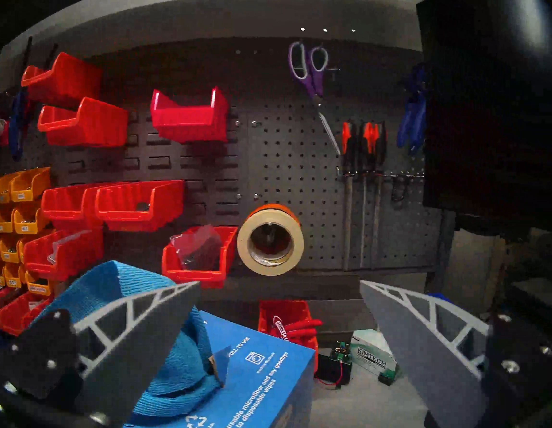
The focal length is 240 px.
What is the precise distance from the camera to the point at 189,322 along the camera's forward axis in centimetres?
19.6

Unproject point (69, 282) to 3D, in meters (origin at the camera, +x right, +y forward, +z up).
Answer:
(-0.515, 0.504, -0.167)

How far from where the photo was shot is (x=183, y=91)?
1.557ft

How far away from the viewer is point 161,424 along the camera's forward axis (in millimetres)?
153

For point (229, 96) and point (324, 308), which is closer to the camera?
point (229, 96)

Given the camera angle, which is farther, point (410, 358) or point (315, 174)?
point (315, 174)

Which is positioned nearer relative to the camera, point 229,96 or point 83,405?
point 83,405

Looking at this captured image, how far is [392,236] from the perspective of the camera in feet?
1.717

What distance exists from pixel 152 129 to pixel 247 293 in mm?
424

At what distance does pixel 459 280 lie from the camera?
0.678 metres

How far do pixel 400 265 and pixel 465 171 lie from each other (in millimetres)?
297

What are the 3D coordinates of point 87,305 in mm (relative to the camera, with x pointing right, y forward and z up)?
(-155, 168, -74)

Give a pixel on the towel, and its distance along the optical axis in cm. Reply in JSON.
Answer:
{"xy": [110, 284], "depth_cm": 17.3}

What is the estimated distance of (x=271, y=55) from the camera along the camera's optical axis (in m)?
0.468

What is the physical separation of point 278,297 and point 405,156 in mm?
430

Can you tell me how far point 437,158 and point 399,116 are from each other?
188 millimetres

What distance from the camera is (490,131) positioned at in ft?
0.847

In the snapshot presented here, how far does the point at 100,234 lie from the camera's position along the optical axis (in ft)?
1.645
